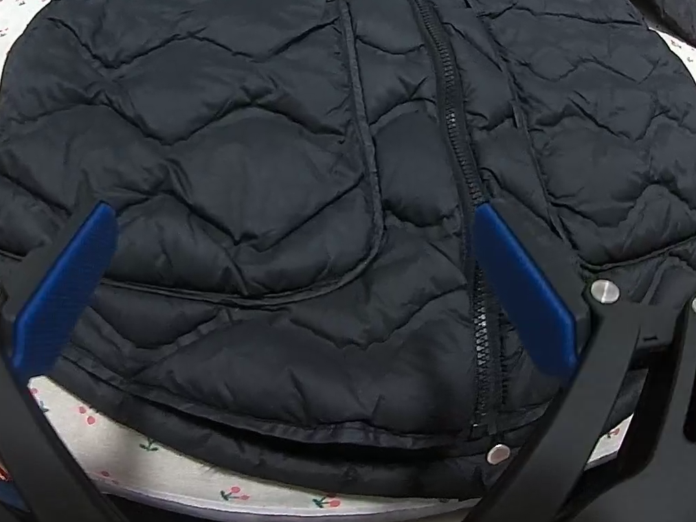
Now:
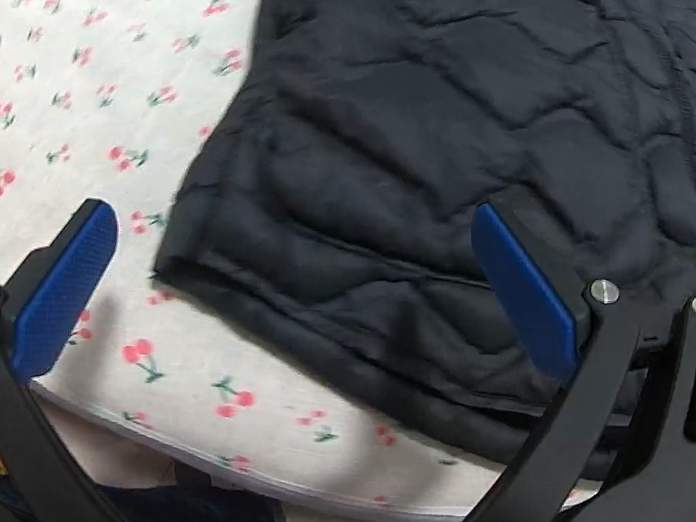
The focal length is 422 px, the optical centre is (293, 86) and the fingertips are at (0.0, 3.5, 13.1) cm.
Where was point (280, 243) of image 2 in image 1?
out of view
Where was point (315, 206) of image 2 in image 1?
out of view
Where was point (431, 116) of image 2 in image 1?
[76, 149]
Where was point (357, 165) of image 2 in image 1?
[19, 197]
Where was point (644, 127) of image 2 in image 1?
[371, 102]
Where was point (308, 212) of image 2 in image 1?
out of view
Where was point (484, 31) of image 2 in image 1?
[172, 55]
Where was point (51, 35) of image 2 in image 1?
out of view
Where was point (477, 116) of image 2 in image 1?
[128, 139]
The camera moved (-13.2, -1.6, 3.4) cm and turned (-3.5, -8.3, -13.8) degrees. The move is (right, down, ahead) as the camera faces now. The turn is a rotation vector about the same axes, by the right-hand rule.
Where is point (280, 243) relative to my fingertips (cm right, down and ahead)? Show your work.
In image 1: out of view, so can't triangulate
Estimated depth ≈ 13.3 cm
Right of the camera ≈ -0.4 cm
Down from the camera ≈ 5.2 cm
Offset = (right, down, depth) − fingertips = (-0.4, 5.2, 13.3) − (0.0, 3.5, 13.1) = (-0.4, 1.7, 0.2) cm
Would closing now pinch that exact spot? maybe
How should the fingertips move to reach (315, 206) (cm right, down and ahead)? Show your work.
In image 1: out of view, so can't triangulate
Estimated depth ≈ 13.8 cm
Right of the camera = (x − centre x) × depth ÷ focal length = (315 − 293) × 13.8 ÷ 422 = 0.7 cm
Down from the camera = (y − centre y) × depth ÷ focal length = (206 − 86) × 13.8 ÷ 422 = 3.9 cm
Offset = (right, down, depth) − fingertips = (0.7, 3.9, 13.8) − (0.0, 3.5, 13.1) = (0.7, 0.4, 0.7) cm
Would closing now pinch that exact spot? maybe
